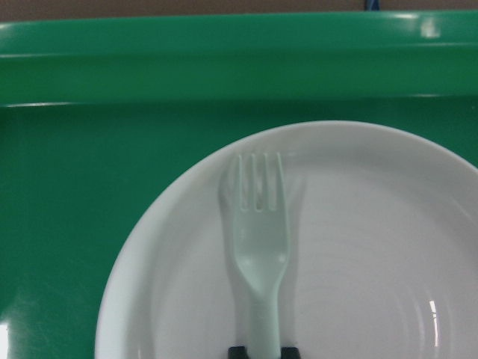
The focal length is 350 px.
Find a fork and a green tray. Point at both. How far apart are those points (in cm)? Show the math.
Fork: at (261, 238), depth ~ 14.4 cm
Green tray: at (113, 105), depth ~ 15.9 cm
Gap across the image ~ 8.9 cm
Depth gap = 15.9 - 14.4 = 1.5 cm
Distance = sqrt(gap across the image**2 + depth gap**2) = sqrt(8.9**2 + 1.5**2) = 9.0 cm
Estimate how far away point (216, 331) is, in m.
0.14
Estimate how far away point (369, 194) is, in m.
0.15
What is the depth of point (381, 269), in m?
0.15
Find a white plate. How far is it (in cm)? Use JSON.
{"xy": [381, 280], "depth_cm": 14.6}
